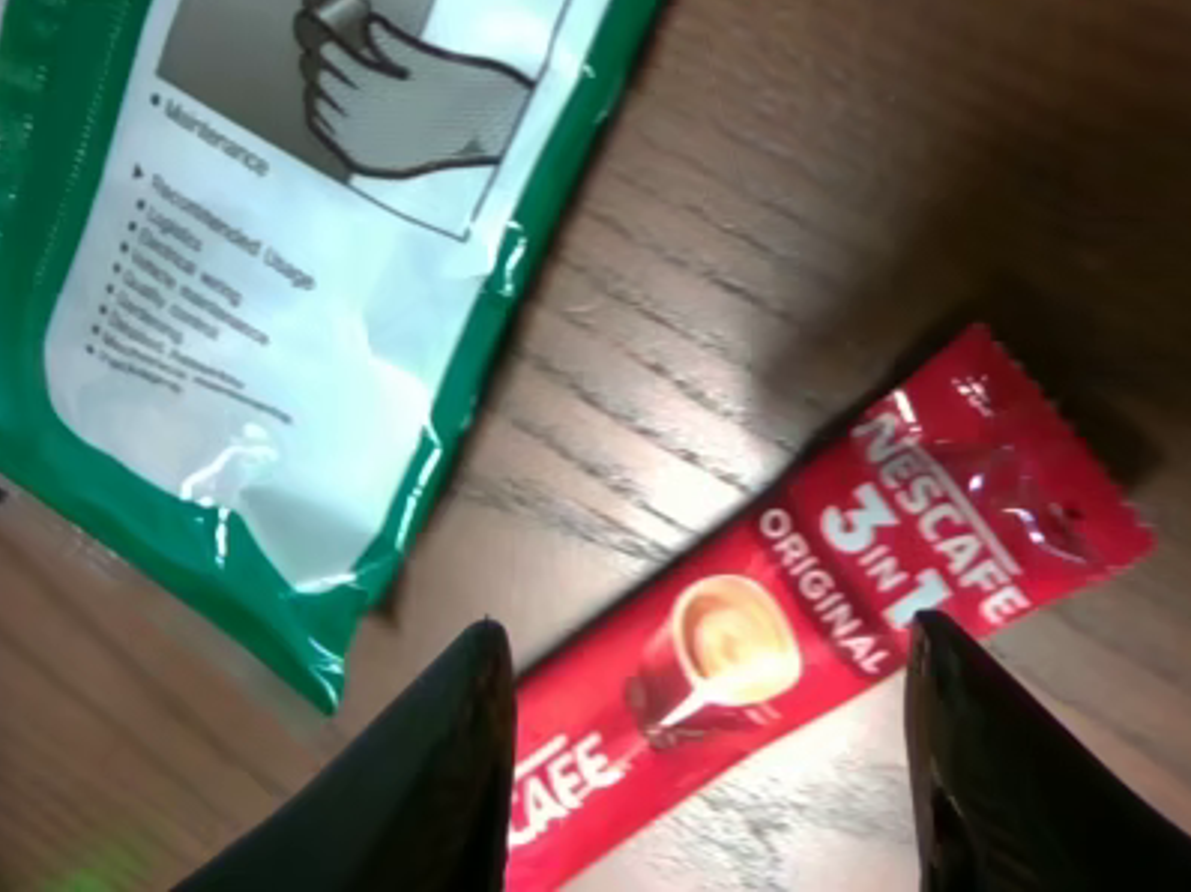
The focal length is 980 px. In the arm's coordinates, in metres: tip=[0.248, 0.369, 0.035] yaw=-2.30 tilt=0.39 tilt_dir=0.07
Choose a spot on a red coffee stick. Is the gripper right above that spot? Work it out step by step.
Red coffee stick: at (953, 513)
Where the gripper would land: (767, 579)
Error right in the picture: about 0.023 m
Error up in the picture: about 0.011 m
Picture right, in the arm's axes = (cos(yaw), sin(yaw)) = (cos(-2.30), sin(-2.30)) = (-0.666, -0.746)
Picture up, in the arm's axes = (-sin(yaw), cos(yaw)) = (0.746, -0.666)
Move = error right * picture right + error up * picture up = 0.023 * (-0.666, -0.746) + 0.011 * (0.746, -0.666) = (-0.007, -0.024) m
Target = tip + move = (0.248, 0.369) + (-0.007, -0.024) = (0.241, 0.345) m
Distance to move = sqrt((-0.007)^2 + (-0.024)^2) = 0.025 m
Lined up (within 0.02 m)? 0.025 >= 0.02, so no
